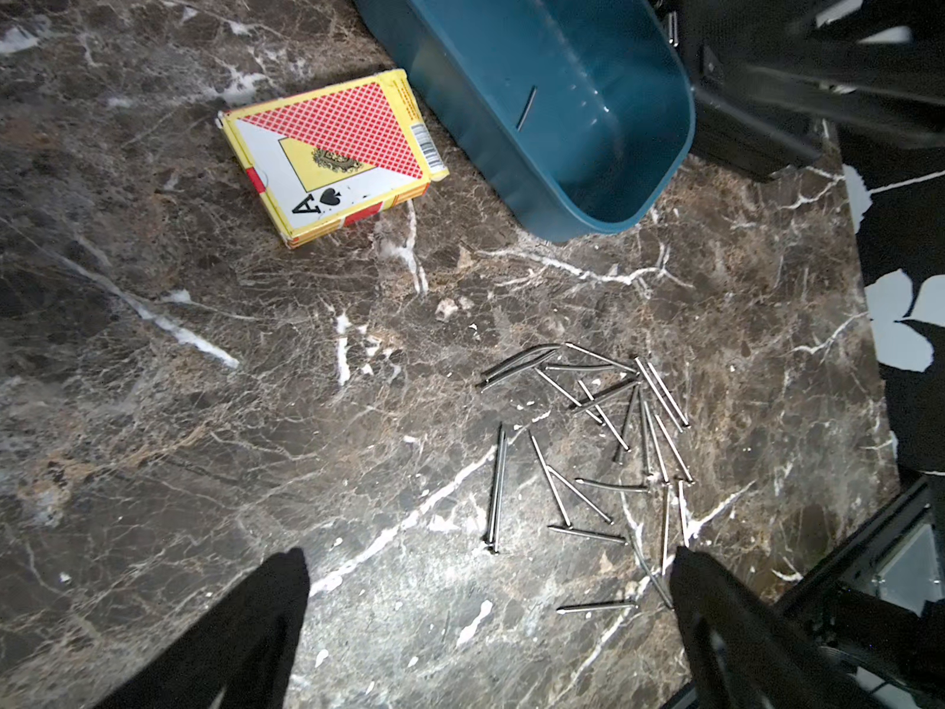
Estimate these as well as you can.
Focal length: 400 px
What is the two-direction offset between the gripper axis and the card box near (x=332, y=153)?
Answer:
Shift 0.088 m left and 0.077 m up.
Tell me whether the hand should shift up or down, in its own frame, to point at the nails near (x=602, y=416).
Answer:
Move the gripper down.
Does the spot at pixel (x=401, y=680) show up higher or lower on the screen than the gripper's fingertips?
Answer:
The spot at pixel (x=401, y=680) is lower in the picture.
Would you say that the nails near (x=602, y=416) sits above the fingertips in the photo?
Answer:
Yes.
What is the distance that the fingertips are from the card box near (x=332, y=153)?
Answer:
It measures 0.216 m.
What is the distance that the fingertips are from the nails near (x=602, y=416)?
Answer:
It measures 0.239 m.
